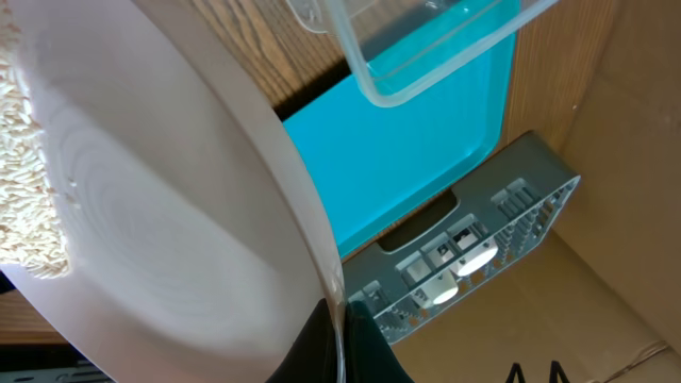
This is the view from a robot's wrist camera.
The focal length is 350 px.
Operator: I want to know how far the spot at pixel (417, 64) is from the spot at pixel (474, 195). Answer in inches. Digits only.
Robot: 17.4
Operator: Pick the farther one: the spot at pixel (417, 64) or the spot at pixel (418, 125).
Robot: spot at pixel (418, 125)
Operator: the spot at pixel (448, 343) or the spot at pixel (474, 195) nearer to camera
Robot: spot at pixel (474, 195)
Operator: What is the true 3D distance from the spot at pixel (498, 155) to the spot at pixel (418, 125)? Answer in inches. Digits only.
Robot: 10.1
